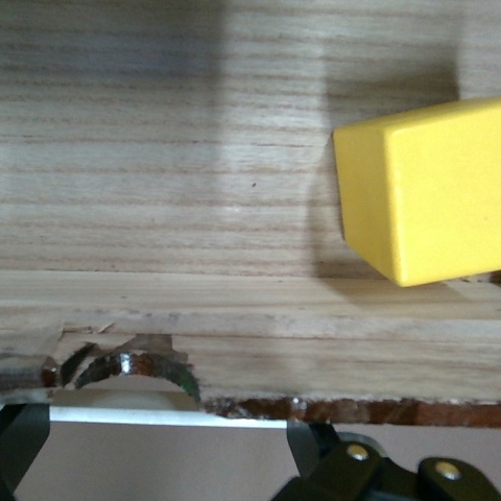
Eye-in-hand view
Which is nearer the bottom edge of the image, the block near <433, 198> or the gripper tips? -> The gripper tips.
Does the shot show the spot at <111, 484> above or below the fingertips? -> Below.
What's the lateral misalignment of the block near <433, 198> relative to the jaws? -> 80 millimeters right.
